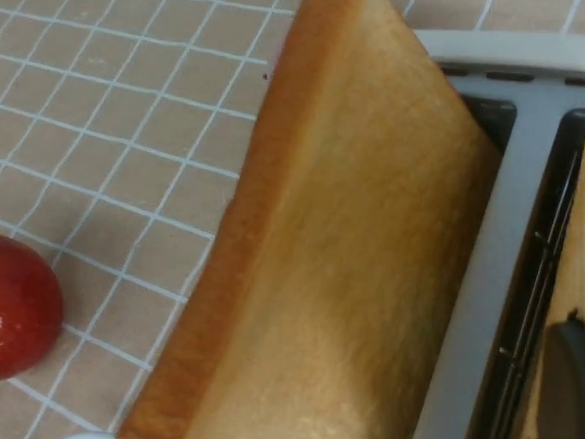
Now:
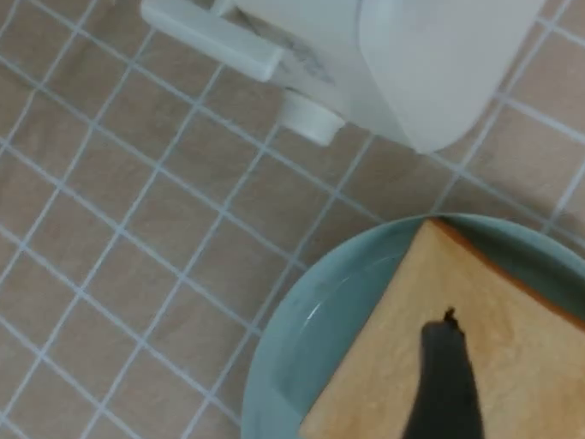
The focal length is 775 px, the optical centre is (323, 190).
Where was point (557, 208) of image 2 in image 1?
out of view
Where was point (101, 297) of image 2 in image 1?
out of view
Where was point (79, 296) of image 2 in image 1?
out of view
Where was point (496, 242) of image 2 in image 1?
out of view
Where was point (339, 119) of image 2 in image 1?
out of view
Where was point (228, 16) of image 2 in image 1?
out of view
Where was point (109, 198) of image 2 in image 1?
out of view
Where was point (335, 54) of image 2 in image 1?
out of view
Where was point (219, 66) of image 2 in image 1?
out of view
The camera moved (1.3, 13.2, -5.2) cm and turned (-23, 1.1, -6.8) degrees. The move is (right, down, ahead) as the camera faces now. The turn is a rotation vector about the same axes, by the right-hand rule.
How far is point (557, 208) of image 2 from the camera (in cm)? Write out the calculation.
Same point in image 1: out of view, so can't triangulate
Depth ≈ 34.9 cm
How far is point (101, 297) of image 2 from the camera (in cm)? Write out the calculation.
Same point in image 1: out of view, so can't triangulate
Depth ≈ 42.0 cm
